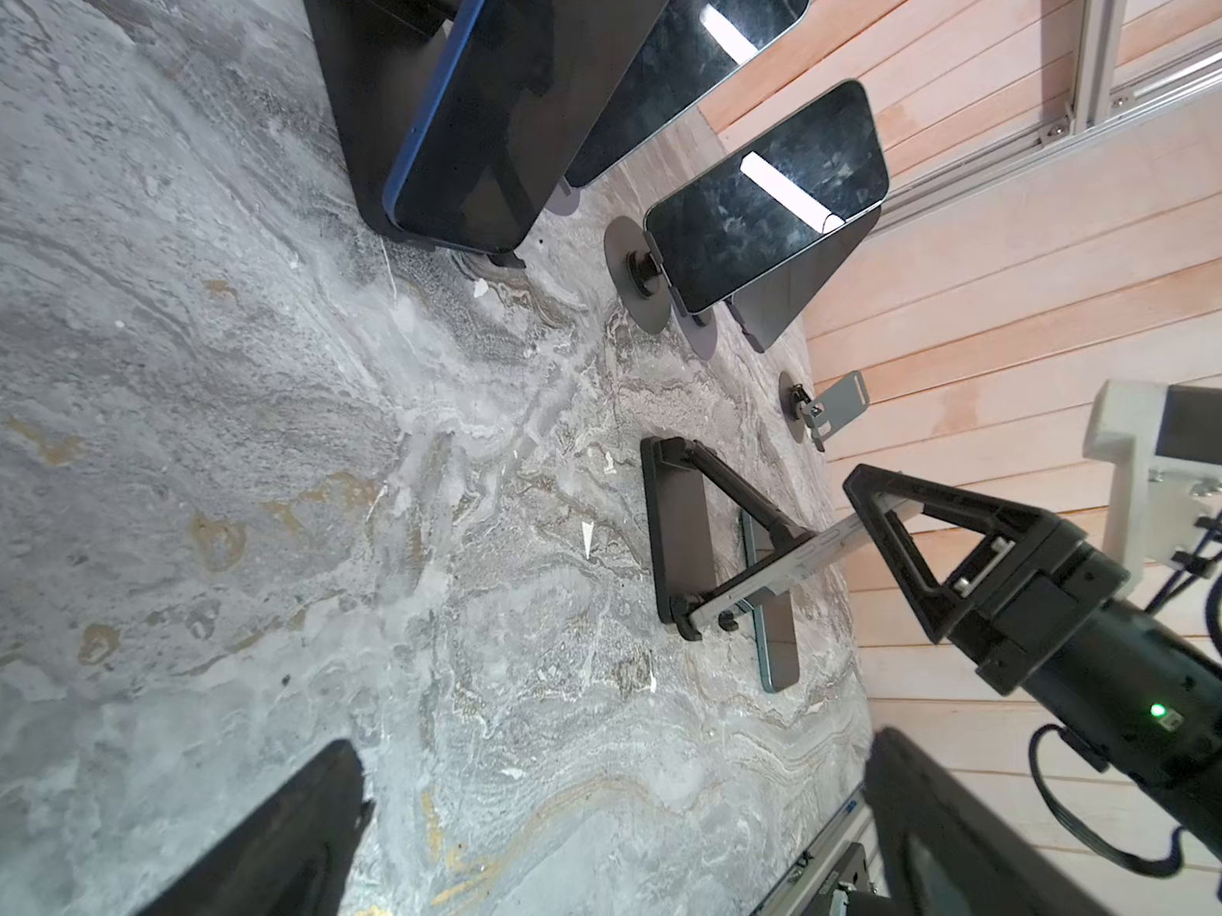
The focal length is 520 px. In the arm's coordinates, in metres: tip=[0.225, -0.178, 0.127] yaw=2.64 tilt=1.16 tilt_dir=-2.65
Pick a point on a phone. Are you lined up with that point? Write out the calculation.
Phone: at (807, 177)
Where the gripper would land if it went straight down: (306, 745)
Gap right in the image ≈ 0.173 m
Gap up in the image ≈ 0.289 m
Image right, in the arm's axes = (cos(yaw), sin(yaw)) = (cos(2.64), sin(2.64)) = (-0.877, 0.481)
Image up, in the arm's axes = (-sin(yaw), cos(yaw)) = (-0.481, -0.877)
Move = gap right × image right + gap up × image up = 0.173 × (-0.877, 0.481) + 0.289 × (-0.481, -0.877) = (-0.291, -0.170) m
New position = tip + move = (0.225, -0.178) + (-0.291, -0.170) = (-0.066, -0.348) m
Length of the move = √((-0.291)² + (-0.170)²) = 0.337 m
Lined up (within 0.02 m)? 0.337 ≥ 0.02, so no
